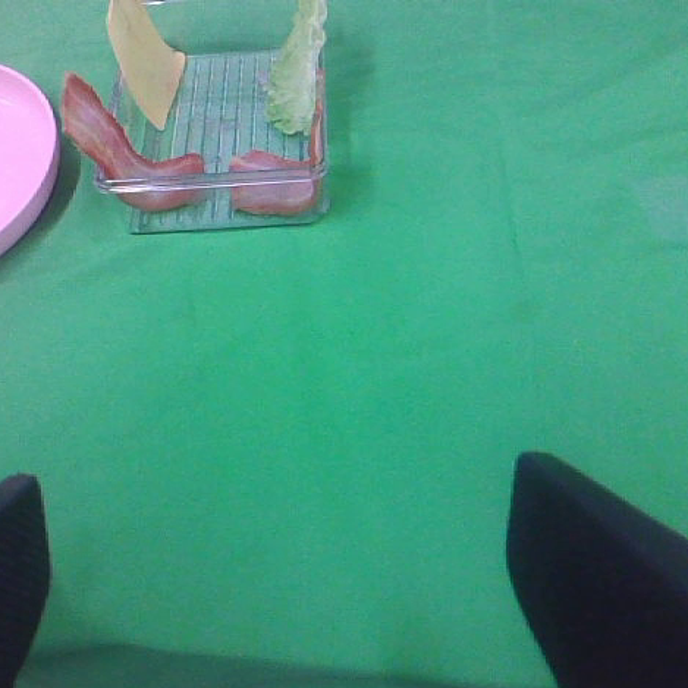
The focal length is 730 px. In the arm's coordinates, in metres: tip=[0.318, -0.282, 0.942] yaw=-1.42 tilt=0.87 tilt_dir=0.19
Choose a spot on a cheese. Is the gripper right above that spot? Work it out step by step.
Cheese: pixel (145, 60)
Going straight down, the gripper lands at: (277, 648)
Error right in the picture ≈ -0.082 m
Error up in the picture ≈ 0.361 m
Picture right, in the arm's axes = (cos(yaw), sin(yaw)) = (cos(-1.42), sin(-1.42)) = (0.150, -0.989)
Picture up, in the arm's axes = (-sin(yaw), cos(yaw)) = (0.989, 0.150)
Move = error right × picture right + error up × picture up = -0.082 × (0.150, -0.989) + 0.361 × (0.989, 0.150) = (0.345, 0.135) m
Goal = tip + move = (0.318, -0.282) + (0.345, 0.135) = (0.663, -0.147) m
Length of the move = √(0.345² + 0.135²) = 0.370 m
Lined up (within 0.02 m)? 0.370 ≥ 0.02, so no
